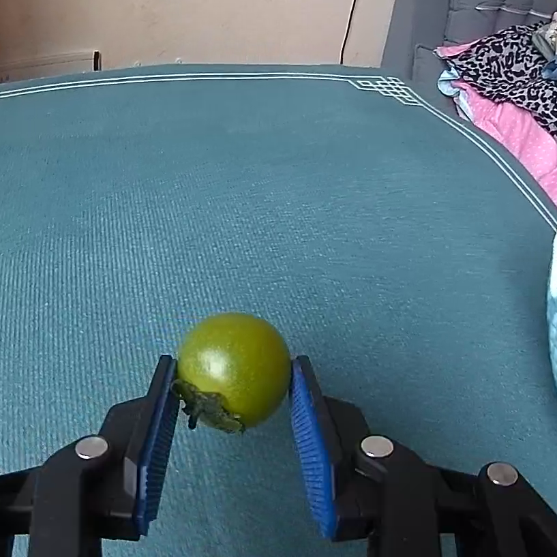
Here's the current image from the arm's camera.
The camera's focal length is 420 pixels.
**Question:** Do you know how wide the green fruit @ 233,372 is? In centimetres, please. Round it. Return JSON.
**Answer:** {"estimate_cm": 3}

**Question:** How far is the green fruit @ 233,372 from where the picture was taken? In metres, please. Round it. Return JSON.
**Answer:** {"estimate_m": 0.11}

